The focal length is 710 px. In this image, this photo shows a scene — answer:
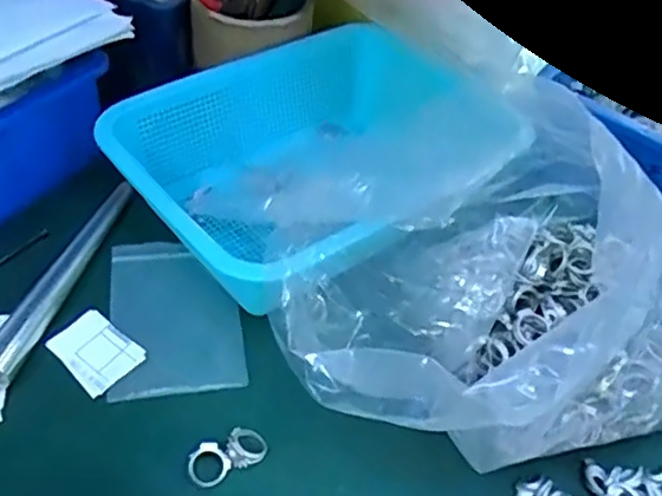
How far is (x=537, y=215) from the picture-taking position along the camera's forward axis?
403mm

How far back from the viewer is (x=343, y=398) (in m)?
0.281

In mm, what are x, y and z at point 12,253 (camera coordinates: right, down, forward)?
(-218, 4, 485)

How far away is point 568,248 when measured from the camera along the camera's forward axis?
40.0 cm

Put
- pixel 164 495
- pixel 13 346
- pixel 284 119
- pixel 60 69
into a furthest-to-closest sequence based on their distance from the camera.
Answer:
pixel 284 119 → pixel 60 69 → pixel 13 346 → pixel 164 495

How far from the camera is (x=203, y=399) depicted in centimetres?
41.0

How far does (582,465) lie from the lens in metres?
0.397

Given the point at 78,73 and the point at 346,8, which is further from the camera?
the point at 346,8

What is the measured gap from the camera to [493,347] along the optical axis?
37.0cm

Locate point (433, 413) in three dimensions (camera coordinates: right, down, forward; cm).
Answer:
(3.9, 6.3, 26.9)

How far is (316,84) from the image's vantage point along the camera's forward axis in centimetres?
54.9

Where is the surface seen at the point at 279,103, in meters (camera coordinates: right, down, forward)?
(-0.039, -0.110, 0.538)

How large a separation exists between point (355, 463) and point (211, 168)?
227mm

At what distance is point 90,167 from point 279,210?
0.507ft

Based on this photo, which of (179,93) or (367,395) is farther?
(179,93)

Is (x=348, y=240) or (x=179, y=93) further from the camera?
(x=179, y=93)

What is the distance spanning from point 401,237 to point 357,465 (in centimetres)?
13.0

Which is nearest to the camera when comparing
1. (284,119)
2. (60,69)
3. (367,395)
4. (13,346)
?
(367,395)

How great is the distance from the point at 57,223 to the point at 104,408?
0.162 metres

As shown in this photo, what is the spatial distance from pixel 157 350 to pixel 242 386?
2.30 inches

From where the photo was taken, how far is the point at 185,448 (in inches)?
15.28

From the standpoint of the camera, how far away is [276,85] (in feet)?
1.780

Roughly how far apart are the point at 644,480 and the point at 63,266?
370 millimetres
